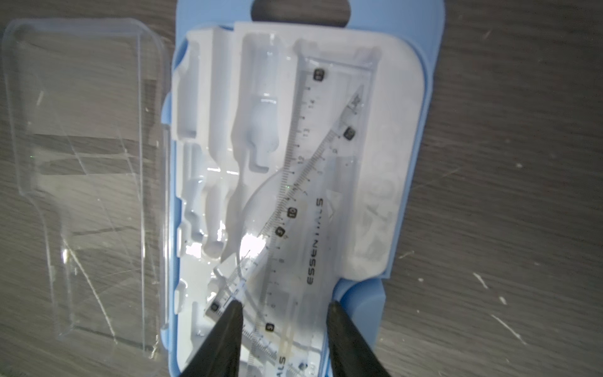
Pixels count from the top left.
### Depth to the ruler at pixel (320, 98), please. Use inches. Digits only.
3.1

